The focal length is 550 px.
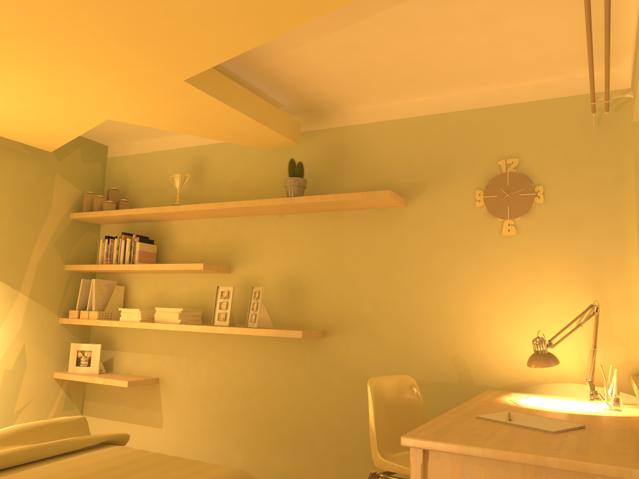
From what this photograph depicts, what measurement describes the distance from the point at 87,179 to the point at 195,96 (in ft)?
6.60

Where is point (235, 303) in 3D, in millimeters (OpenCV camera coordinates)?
(-578, 440, 3810)

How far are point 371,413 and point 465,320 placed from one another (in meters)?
0.86

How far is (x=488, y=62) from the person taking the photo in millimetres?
2869

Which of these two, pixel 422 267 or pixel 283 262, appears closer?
pixel 422 267

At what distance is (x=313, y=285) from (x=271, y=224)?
1.77 feet

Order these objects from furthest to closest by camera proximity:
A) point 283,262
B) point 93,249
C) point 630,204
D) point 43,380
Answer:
point 93,249
point 43,380
point 283,262
point 630,204

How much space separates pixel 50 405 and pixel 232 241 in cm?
183

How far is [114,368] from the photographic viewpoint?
4.24m

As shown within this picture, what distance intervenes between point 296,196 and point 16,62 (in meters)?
1.64

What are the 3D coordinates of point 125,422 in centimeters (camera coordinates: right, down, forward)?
(-144, 136, 411)

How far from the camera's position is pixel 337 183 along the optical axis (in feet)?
11.7

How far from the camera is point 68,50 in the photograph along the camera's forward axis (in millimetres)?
2379

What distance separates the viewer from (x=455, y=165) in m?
3.24

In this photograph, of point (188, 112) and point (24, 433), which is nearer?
point (24, 433)

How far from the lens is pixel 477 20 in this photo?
8.12ft

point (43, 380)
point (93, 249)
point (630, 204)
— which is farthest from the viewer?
point (93, 249)

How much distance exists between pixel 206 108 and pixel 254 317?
1307mm

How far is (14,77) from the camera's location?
2676 mm

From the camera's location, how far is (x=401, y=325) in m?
3.25

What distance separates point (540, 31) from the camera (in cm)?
254

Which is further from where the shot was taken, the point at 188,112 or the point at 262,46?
the point at 188,112

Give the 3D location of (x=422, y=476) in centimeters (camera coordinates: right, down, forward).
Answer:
(30, 70, 164)
